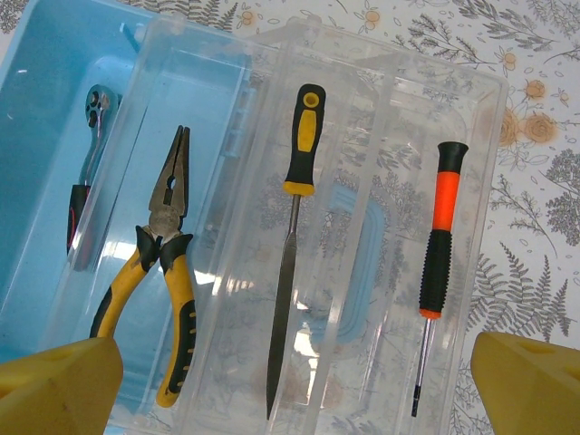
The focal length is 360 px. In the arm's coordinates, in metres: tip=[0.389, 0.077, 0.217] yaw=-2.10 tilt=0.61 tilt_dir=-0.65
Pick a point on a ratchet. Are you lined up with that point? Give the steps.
Ratchet: at (93, 150)
Spot straight below the gripper: (280, 315)
Error right in the picture ≈ -0.146 m
Error up in the picture ≈ 0.122 m
Picture right, in the arm's axes = (cos(yaw), sin(yaw)) = (cos(-2.10), sin(-2.10)) = (-0.505, -0.863)
Picture up, in the arm's axes = (-sin(yaw), cos(yaw)) = (0.863, -0.505)
Move = error right * picture right + error up * picture up = -0.146 * (-0.505, -0.863) + 0.122 * (0.863, -0.505) = (0.179, 0.064) m
New position = tip + move = (0.389, 0.077) + (0.179, 0.064) = (0.568, 0.141) m
Distance to move = sqrt(0.179^2 + 0.064^2) = 0.190 m
Lined up (within 0.02 m)? 0.190 >= 0.02, so no
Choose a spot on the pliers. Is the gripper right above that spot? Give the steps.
Pliers: at (165, 245)
Spot straight below the gripper: (280, 315)
Error right in the picture ≈ -0.066 m
Error up in the picture ≈ 0.039 m
Picture right, in the arm's axes = (cos(yaw), sin(yaw)) = (cos(-2.10), sin(-2.10)) = (-0.505, -0.863)
Picture up, in the arm's axes = (-sin(yaw), cos(yaw)) = (0.863, -0.505)
Move = error right * picture right + error up * picture up = -0.066 * (-0.505, -0.863) + 0.039 * (0.863, -0.505) = (0.067, 0.037) m
New position = tip + move = (0.389, 0.077) + (0.067, 0.037) = (0.456, 0.114) m
Distance to move = sqrt(0.067^2 + 0.037^2) = 0.077 m
Lined up (within 0.02 m)? 0.077 >= 0.02, so no
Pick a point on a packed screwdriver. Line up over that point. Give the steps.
Packed screwdriver: at (439, 240)
Spot straight below the gripper: (280, 315)
Error right in the picture ≈ 0.084 m
Error up in the picture ≈ 0.038 m
Picture right, in the arm's axes = (cos(yaw), sin(yaw)) = (cos(-2.10), sin(-2.10)) = (-0.505, -0.863)
Picture up, in the arm's axes = (-sin(yaw), cos(yaw)) = (0.863, -0.505)
Move = error right * picture right + error up * picture up = 0.084 * (-0.505, -0.863) + 0.038 * (0.863, -0.505) = (-0.010, -0.092) m
New position = tip + move = (0.389, 0.077) + (-0.010, -0.092) = (0.379, -0.015) m
Distance to move = sqrt((-0.010)^2 + (-0.092)^2) = 0.093 m
Lined up before the move (within 0.02 m)? 0.093 >= 0.02, so no
